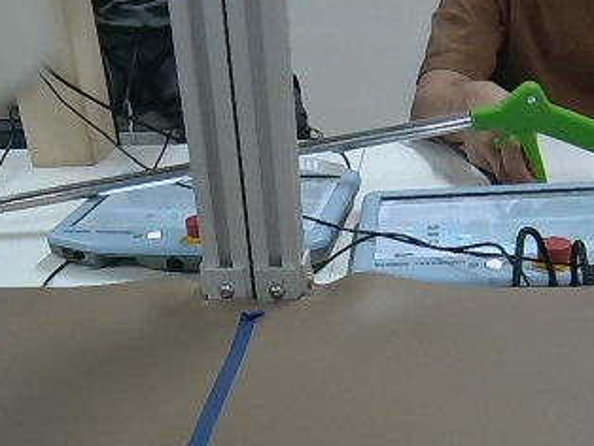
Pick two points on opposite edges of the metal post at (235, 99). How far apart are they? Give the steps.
Physical size ≈ 6.3 cm
Opposite edges: (183, 104), (292, 95)
Size in the image = sqrt((292 - 183)^2 + (104 - 95)^2) = 109 px
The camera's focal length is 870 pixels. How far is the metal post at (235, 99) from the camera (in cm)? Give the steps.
Distance = focal length * physical size / size in the image = 870 * 6.3 / 109 = 50.3 cm
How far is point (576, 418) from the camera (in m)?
0.433
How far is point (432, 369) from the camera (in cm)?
48.3
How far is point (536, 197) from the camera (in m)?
0.902
